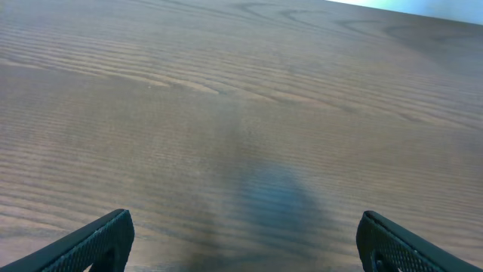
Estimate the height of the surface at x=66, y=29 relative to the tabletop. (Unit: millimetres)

0 millimetres

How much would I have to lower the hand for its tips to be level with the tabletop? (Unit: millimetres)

114 millimetres

